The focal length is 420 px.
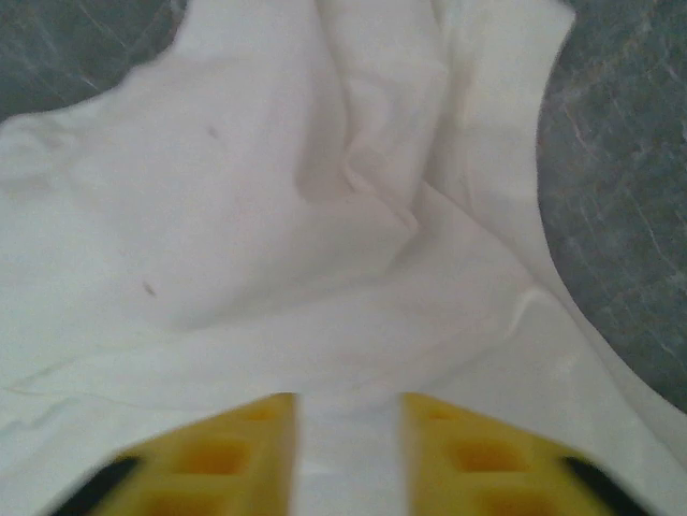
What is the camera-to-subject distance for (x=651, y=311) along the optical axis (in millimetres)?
131

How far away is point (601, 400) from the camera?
0.449 feet

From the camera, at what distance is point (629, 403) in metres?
0.135

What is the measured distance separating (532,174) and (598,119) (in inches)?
1.00

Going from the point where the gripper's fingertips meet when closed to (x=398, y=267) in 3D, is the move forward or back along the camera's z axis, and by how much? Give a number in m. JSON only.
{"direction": "forward", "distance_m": 0.060}

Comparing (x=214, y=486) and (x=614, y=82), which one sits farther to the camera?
(x=614, y=82)

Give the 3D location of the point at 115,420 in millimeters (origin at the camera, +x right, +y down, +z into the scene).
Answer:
(-108, 77, 193)

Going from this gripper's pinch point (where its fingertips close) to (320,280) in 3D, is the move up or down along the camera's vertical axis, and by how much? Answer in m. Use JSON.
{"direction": "up", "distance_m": 0.026}

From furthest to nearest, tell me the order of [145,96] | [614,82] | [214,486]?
[145,96] → [614,82] → [214,486]

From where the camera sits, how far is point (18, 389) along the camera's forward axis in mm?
196

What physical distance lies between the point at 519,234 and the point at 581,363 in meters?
0.047

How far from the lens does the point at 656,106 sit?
128mm

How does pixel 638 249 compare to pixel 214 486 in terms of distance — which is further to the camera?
pixel 638 249

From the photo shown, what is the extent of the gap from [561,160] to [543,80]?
0.027 m

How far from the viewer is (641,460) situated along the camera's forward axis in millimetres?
135

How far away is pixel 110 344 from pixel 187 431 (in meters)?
0.122

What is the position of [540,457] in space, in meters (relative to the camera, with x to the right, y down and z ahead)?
(0.030, 0.031, 0.064)

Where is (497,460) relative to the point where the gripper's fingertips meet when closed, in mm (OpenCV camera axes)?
(25, 0, -22)

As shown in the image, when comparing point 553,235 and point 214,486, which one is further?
point 553,235

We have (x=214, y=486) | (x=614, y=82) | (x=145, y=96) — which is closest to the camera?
(x=214, y=486)

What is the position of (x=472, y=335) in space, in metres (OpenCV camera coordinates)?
(0.044, 0.029, 0.147)

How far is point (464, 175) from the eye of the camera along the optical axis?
0.475ft

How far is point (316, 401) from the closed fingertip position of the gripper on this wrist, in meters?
0.077

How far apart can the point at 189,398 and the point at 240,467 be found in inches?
5.25

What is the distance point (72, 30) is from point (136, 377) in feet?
0.524

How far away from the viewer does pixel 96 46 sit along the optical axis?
18.6 centimetres

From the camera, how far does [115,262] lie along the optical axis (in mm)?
151
